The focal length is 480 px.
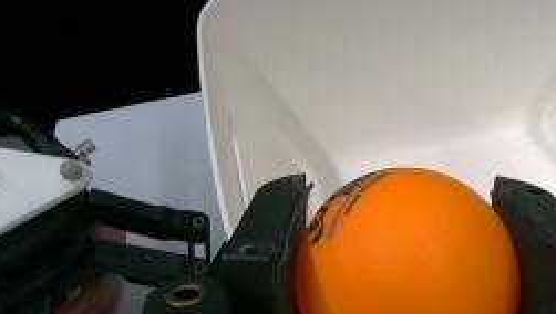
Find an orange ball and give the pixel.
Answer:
(404, 277)

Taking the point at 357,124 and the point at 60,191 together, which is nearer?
the point at 60,191

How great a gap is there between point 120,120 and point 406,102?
230 millimetres

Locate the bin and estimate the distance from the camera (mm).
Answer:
(459, 54), 303 mm

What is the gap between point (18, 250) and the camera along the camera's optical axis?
7.66 inches

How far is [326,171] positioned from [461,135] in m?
0.104

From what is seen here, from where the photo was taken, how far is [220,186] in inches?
6.19

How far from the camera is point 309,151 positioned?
33.2 cm

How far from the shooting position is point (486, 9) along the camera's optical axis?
0.284 m

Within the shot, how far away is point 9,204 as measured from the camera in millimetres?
169

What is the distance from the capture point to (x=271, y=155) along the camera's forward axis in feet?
0.995

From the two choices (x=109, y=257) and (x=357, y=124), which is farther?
(x=357, y=124)

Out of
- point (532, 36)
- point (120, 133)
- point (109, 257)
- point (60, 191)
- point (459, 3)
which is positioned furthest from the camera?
point (120, 133)

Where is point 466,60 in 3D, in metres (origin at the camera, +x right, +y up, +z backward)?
(0.124, 0.064, -0.307)

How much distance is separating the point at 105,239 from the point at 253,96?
4.26 inches

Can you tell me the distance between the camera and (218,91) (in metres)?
0.220

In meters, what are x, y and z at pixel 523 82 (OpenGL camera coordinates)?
(0.175, 0.053, -0.323)

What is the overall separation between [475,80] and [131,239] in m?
0.256

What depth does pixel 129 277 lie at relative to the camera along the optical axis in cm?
22.7
